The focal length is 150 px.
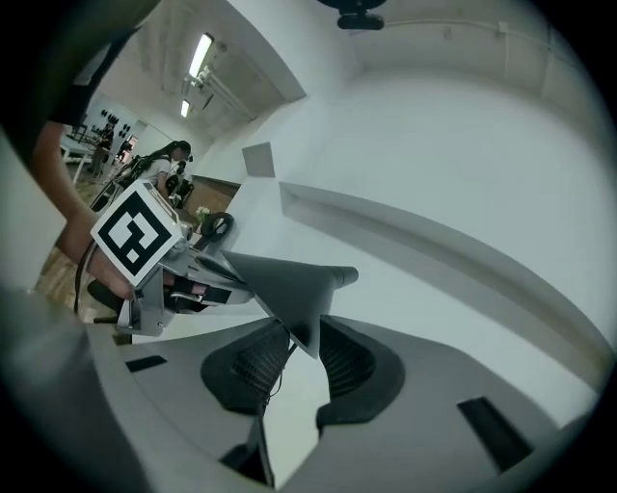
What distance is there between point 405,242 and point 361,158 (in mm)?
415

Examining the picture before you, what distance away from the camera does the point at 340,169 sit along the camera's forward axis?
60.8 cm

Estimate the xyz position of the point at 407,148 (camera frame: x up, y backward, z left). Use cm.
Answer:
(40.8, -47.6, -42.1)

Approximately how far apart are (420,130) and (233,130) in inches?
172.86

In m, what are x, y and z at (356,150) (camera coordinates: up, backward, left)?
(0.453, -0.606, -0.233)

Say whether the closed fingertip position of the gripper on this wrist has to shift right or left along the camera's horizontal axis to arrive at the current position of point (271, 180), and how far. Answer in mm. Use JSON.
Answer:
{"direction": "left", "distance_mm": 211}

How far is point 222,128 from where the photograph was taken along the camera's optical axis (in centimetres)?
361.5

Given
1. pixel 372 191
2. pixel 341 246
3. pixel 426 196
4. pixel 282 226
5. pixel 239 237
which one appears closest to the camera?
pixel 426 196

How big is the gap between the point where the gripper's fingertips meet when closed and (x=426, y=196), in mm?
532

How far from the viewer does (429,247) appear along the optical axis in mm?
480

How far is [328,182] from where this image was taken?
2.030ft

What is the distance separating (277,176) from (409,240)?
763 millimetres

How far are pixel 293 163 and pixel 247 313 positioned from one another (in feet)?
3.112

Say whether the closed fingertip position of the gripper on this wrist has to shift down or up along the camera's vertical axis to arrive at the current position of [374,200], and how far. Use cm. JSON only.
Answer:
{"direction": "up", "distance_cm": 21.2}

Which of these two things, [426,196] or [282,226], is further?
[282,226]

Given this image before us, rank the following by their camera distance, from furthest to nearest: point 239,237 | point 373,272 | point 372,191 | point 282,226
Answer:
point 282,226 → point 239,237 → point 373,272 → point 372,191

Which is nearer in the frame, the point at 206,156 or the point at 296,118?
the point at 296,118

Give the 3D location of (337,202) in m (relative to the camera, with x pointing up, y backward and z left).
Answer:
(0.208, -0.688, -0.148)

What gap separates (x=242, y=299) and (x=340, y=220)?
0.641 metres

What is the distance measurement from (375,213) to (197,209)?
2.918m

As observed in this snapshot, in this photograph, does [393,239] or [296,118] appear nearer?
[393,239]

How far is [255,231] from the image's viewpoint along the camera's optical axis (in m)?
0.839

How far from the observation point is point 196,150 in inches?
165.40

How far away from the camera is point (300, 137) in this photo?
794mm

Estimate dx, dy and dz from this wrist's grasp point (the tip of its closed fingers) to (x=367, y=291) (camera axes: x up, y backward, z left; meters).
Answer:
(-0.133, -0.438, -0.248)

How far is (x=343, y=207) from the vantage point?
2.313 ft

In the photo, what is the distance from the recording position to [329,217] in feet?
2.511
